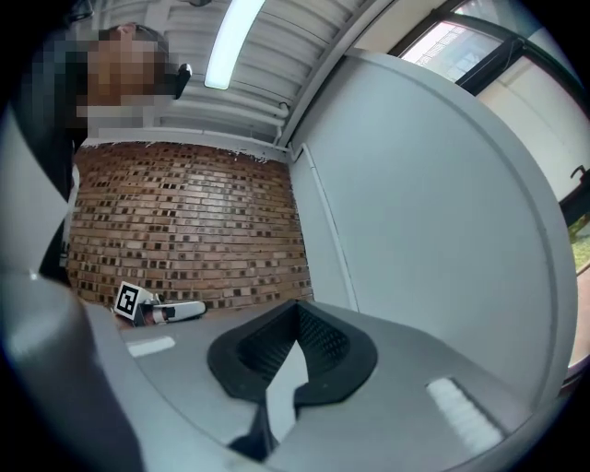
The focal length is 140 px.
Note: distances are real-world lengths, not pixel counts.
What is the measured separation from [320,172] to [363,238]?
634 millimetres

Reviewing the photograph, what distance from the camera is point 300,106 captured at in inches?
45.53

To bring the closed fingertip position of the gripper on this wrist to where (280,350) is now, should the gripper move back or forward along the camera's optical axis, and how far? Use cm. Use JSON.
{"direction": "back", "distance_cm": 2.7}

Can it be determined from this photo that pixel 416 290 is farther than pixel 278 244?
No

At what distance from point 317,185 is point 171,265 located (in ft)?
3.748

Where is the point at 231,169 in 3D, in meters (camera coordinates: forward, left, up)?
(1.166, 0.628, 0.593)

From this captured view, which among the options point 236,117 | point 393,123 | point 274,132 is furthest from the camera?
point 274,132

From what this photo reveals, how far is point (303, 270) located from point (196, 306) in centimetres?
93.8

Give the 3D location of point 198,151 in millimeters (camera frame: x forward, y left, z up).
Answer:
(1056, 962, 776)

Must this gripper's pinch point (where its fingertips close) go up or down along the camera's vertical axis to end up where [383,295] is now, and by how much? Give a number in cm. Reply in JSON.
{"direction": "down", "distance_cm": 24.7}

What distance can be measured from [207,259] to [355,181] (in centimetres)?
103.4

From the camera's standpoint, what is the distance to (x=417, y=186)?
0.461m

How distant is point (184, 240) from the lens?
0.765 metres

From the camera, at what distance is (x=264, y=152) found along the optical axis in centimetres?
147.5

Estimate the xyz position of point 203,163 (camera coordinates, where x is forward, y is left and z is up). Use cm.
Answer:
(103.7, 86.3, 62.1)

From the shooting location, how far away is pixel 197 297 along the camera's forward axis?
2.236 ft

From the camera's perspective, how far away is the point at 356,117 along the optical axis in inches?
28.19

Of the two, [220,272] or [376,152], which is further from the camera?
[220,272]

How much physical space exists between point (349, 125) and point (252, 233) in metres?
1.036

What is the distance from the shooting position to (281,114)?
1.165 m

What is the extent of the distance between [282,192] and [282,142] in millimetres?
735

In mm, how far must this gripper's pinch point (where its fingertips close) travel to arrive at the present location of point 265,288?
895

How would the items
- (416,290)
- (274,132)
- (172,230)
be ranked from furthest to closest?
1. (274,132)
2. (172,230)
3. (416,290)

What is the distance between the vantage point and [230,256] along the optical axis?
88.1 centimetres

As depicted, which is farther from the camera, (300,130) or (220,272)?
(300,130)

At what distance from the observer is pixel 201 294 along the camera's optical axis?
0.699 meters

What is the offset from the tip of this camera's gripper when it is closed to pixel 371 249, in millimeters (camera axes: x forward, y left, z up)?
(548, -372, -33)
